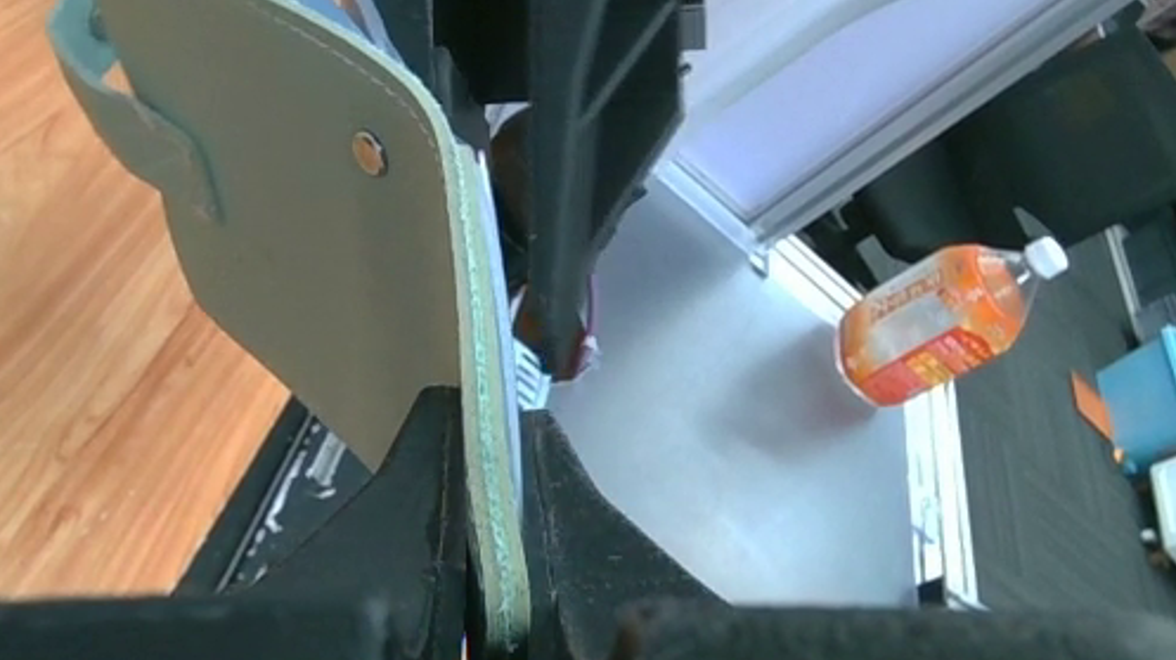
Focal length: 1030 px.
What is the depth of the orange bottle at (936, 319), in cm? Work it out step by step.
Actual size ≈ 20.1 cm
Endpoints: (843, 368), (1064, 253)
Apparent size = sqrt((1064 - 843)^2 + (368 - 253)^2) = 249 px
Distance from the camera = focal length * actual size / apparent size = 1030 * 20.1 / 249 = 83.1 cm
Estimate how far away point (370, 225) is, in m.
0.14
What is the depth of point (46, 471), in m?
0.44
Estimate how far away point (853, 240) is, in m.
2.51
